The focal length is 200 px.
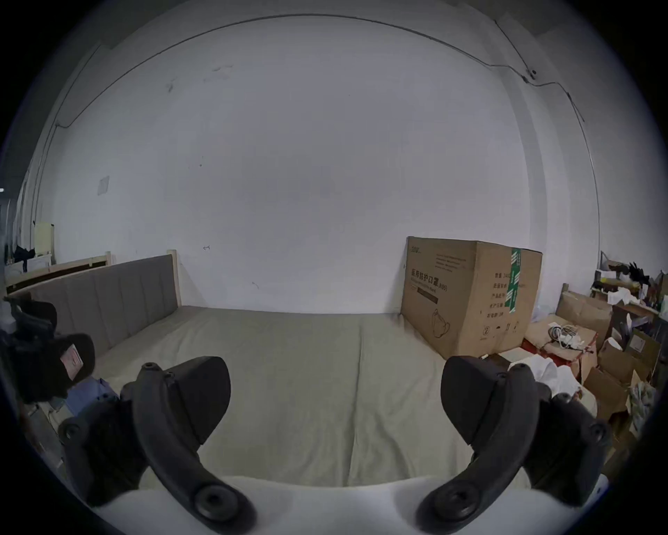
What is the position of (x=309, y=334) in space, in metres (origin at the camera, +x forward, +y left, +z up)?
(0.897, 0.117, -0.317)

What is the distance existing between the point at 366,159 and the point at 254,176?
2.202 feet

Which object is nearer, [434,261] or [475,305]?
[475,305]

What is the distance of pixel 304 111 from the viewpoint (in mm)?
976

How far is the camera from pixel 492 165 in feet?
3.618

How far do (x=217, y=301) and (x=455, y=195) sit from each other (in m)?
1.720

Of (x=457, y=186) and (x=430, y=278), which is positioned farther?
(x=457, y=186)

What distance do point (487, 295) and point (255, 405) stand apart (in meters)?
0.872

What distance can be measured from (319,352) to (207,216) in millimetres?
1007

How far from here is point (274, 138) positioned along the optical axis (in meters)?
0.991

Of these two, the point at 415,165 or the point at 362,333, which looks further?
the point at 415,165

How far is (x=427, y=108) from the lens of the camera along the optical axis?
1003 mm

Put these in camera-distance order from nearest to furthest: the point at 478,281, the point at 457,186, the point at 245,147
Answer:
the point at 478,281 → the point at 245,147 → the point at 457,186

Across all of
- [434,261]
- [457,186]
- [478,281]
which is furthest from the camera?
[457,186]

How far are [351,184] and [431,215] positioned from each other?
55.0 cm

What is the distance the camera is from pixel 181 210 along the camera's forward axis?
992 millimetres

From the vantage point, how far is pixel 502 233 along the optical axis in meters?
1.217

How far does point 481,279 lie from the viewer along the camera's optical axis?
594 mm

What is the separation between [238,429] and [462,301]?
2.722ft

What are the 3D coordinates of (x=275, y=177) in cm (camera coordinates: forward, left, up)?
(103.5, 33.8, 52.5)

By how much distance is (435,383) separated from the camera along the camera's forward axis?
21.31 inches

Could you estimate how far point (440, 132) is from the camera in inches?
41.08

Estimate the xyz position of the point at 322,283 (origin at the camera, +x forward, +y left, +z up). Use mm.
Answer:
(1158, 66, -91)
